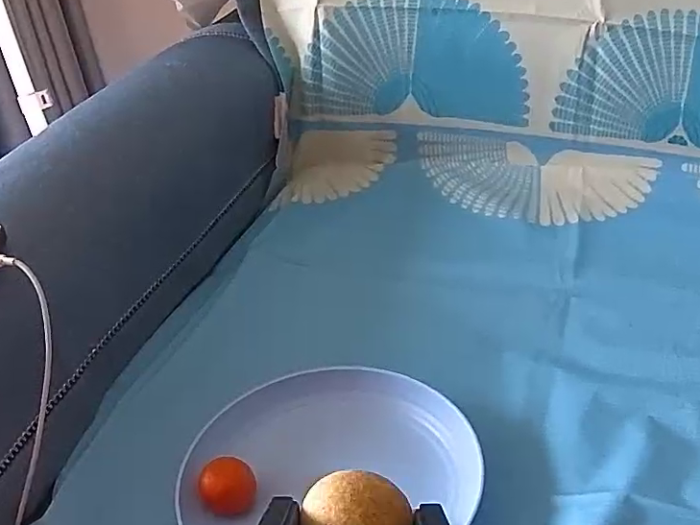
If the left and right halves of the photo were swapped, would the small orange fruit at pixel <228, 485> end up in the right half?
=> yes
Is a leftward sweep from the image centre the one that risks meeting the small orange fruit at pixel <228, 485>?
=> yes
